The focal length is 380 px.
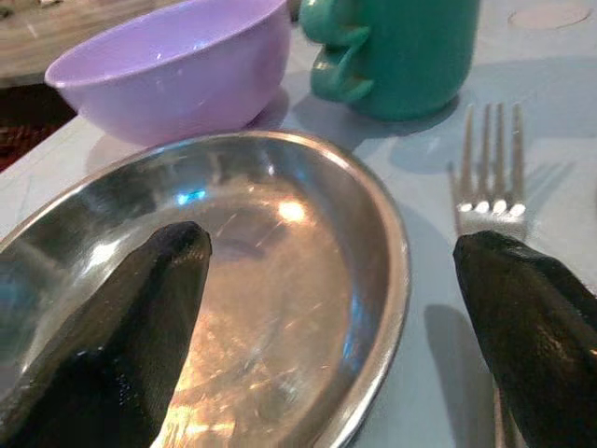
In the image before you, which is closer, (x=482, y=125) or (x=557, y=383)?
(x=557, y=383)

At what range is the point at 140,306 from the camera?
2.52 inches

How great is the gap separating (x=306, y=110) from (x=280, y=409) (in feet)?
0.588

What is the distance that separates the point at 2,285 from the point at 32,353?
3.1 centimetres

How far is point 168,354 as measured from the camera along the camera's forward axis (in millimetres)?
73

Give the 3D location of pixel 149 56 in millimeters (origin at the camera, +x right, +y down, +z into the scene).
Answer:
(-106, -114, 265)

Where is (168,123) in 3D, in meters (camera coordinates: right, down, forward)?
(-0.068, -0.049, 0.193)

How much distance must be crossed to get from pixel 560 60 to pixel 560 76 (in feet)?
0.068

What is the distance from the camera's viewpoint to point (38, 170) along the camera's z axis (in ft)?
0.908

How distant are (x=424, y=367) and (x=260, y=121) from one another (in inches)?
7.15

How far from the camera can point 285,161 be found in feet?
0.549

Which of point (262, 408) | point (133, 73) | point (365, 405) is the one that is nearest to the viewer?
point (365, 405)

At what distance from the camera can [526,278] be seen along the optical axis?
71mm

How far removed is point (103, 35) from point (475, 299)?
0.912 ft

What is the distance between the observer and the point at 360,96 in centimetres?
17.9

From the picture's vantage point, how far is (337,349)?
0.402ft

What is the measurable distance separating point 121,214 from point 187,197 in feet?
0.108

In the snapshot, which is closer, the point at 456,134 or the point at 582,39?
the point at 456,134

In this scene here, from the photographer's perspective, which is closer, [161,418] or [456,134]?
[161,418]

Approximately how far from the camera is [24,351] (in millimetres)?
150

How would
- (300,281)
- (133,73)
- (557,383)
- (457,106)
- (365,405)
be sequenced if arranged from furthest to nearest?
(457,106) → (133,73) → (300,281) → (365,405) → (557,383)

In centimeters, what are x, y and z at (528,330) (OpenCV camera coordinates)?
(4.1, 2.0, 6.8)

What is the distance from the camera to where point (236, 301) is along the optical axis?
0.145m
